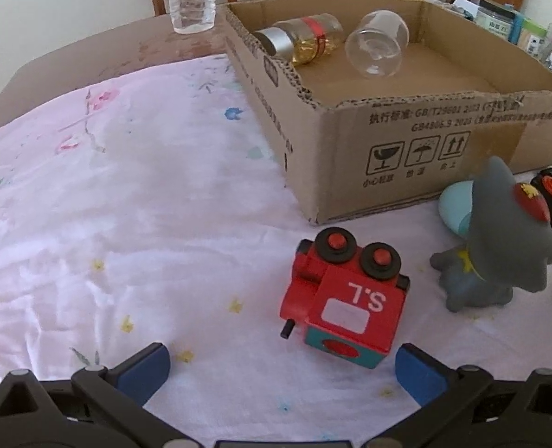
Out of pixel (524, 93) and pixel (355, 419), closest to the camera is pixel (355, 419).
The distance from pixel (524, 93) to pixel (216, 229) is 199 mm.
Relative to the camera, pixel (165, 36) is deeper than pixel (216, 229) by 239 mm.
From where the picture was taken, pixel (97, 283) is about 164 mm away.
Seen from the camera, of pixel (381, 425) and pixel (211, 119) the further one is pixel (211, 119).
